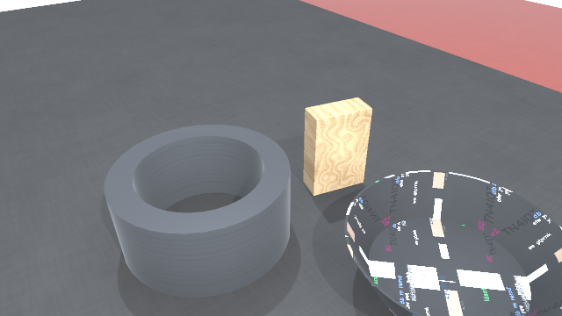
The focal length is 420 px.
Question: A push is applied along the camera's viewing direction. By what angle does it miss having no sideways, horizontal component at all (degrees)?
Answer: 56 deg

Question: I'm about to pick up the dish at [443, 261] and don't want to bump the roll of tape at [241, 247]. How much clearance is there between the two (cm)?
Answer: 3.4 cm

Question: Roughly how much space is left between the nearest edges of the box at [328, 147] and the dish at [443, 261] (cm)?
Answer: 3.7 cm

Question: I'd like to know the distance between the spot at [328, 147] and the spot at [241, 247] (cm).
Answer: 9.7 cm

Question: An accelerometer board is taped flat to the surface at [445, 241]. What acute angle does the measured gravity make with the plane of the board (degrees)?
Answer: 90 deg

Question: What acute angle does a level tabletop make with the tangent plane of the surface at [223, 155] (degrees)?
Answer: 90 deg

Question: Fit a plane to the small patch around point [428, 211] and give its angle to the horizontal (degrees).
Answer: 62 deg

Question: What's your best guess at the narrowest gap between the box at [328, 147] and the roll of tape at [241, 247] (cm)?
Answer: 2.4 cm

